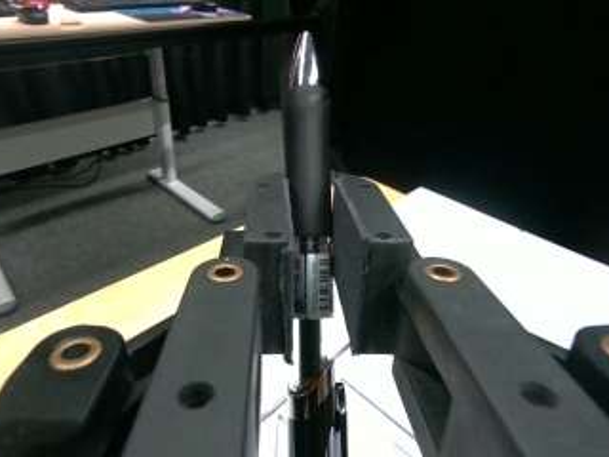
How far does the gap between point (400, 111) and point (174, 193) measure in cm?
107.8

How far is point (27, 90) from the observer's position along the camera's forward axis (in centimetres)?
161.2

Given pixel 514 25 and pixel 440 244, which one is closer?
pixel 440 244

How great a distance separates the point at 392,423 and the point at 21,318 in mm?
1315

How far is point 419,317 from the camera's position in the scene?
0.072 meters

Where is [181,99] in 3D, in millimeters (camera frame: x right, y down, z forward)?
(-673, -704, 2227)

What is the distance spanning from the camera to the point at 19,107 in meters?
1.614

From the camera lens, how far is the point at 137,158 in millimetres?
2073

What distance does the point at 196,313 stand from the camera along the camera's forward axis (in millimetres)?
62

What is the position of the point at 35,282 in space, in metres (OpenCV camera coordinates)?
(-0.867, 0.175, 1.276)

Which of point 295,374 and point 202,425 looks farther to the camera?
point 295,374

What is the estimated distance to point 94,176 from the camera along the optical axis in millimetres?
1897

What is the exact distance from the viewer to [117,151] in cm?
210.2

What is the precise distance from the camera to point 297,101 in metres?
0.097

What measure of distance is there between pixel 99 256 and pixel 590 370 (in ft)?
5.082

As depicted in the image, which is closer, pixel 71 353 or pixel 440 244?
pixel 71 353

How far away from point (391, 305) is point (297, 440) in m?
0.042

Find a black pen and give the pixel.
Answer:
(311,143)
